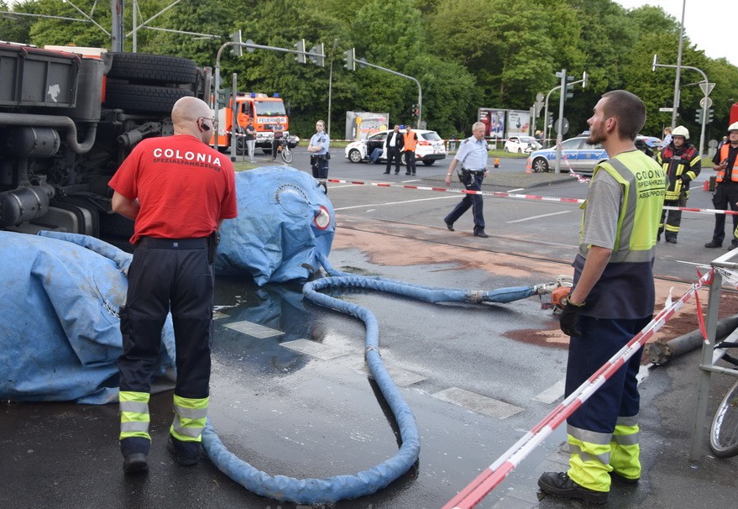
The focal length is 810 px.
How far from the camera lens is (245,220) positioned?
8.54 metres

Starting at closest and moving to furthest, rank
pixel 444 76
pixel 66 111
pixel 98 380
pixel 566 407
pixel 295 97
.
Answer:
pixel 566 407
pixel 98 380
pixel 66 111
pixel 295 97
pixel 444 76

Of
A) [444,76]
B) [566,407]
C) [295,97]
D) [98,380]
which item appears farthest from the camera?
[444,76]

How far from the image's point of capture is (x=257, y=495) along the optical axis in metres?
3.87

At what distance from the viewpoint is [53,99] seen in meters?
7.30

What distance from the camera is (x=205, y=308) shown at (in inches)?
165

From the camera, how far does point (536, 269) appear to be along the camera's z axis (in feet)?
33.9

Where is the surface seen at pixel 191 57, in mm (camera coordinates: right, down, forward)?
(-12746, -14167, 57576)

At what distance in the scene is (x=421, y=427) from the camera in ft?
16.0

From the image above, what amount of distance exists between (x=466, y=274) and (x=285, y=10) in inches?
2188

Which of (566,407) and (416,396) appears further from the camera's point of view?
(416,396)

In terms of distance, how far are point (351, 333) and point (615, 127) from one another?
11.4ft

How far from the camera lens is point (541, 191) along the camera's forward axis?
25.9 metres

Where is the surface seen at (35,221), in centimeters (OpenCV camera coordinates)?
(-321, -32, 768)

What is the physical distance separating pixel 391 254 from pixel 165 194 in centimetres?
711

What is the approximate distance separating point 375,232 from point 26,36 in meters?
66.6

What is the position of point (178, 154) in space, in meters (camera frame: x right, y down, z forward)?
(-1.00, -0.53, 4.21)

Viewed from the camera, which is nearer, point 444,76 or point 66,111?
point 66,111

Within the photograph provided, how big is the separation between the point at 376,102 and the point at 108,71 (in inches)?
2312

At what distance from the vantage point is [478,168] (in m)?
13.8

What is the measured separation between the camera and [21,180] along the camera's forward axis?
7184mm

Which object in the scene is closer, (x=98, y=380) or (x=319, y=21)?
(x=98, y=380)

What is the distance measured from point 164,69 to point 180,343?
5341 mm
